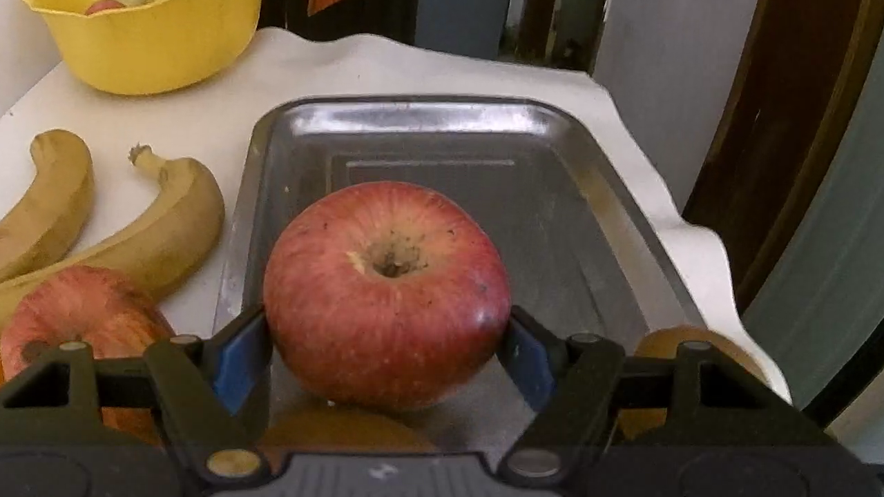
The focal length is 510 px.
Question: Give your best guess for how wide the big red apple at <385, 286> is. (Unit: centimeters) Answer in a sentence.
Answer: The real width of the big red apple at <385, 286> is roughly 6.3 centimeters.

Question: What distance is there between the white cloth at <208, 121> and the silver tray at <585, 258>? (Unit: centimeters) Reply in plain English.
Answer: Straight-line distance, the white cloth at <208, 121> to the silver tray at <585, 258>: 25.3 centimeters.

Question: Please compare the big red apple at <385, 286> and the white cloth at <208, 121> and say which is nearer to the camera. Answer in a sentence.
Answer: In this photo, of the big red apple at <385, 286> and the white cloth at <208, 121>, the one closer to the camera is the big red apple.

